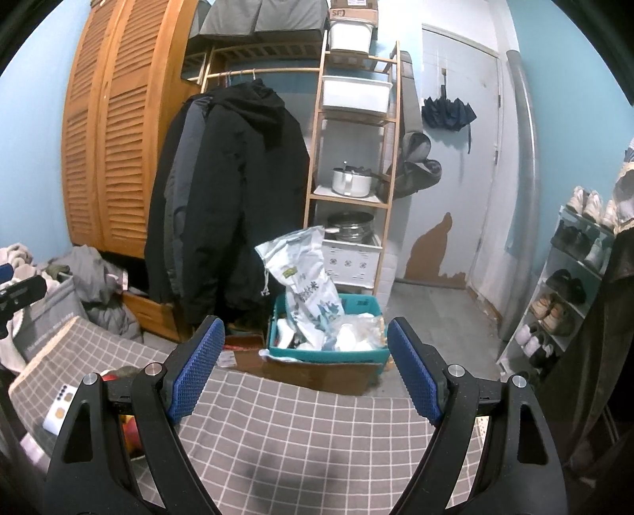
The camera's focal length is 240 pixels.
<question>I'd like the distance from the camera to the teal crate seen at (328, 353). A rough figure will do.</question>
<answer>About 62 cm.</answer>
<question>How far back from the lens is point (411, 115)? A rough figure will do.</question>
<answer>About 75 cm.</answer>
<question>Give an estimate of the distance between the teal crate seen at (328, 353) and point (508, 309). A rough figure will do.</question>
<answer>About 129 cm.</answer>
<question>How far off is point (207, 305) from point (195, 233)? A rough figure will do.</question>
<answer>About 23 cm.</answer>
